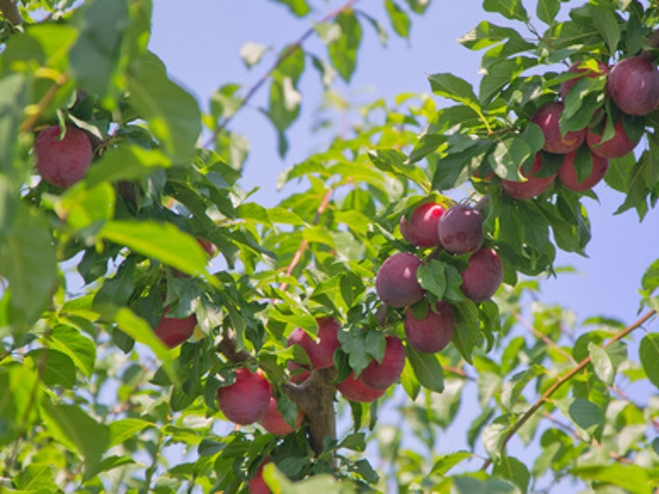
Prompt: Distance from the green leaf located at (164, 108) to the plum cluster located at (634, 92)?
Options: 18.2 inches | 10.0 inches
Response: 18.2 inches

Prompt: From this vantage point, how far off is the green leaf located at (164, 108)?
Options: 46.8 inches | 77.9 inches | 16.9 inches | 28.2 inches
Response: 28.2 inches

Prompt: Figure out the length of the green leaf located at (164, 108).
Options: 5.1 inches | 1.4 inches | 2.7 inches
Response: 2.7 inches

